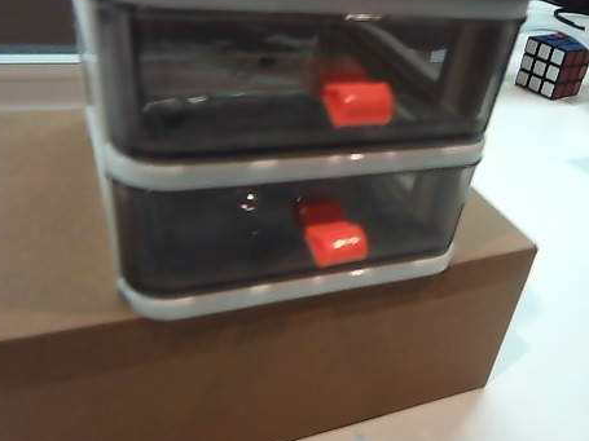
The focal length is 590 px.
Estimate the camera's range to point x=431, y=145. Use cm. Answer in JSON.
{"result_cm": 21.1}
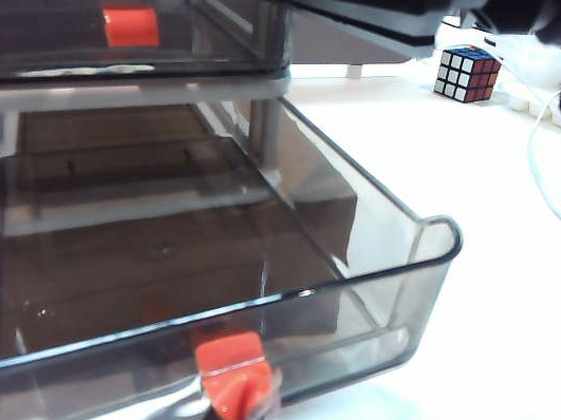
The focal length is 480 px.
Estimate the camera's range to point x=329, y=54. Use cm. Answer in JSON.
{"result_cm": 70.8}
